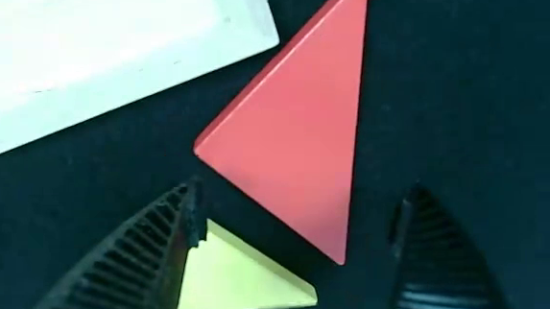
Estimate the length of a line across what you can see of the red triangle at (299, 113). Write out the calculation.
Actual size ≈ 4.2 cm
Endpoints: (226, 107), (356, 118)
Size in pixels = √((356 - 226)² + (118 - 107)²) = 130 px
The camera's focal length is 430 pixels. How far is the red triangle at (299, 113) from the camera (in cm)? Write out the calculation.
Depth = focal length × actual size / size in pixels = 430 × 4.2 / 130 = 13.9 cm
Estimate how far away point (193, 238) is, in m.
0.123
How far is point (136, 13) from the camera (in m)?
0.123
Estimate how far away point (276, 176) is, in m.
0.147
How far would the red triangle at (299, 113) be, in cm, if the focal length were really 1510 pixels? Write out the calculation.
Depth = focal length × actual size / size in pixels = 1510 × 4.2 / 130 = 48.8 cm
